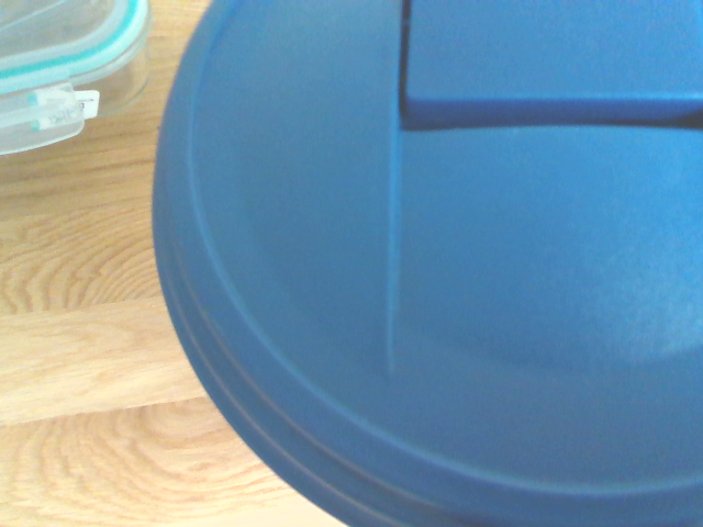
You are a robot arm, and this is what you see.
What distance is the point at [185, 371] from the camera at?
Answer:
About 0.283 metres
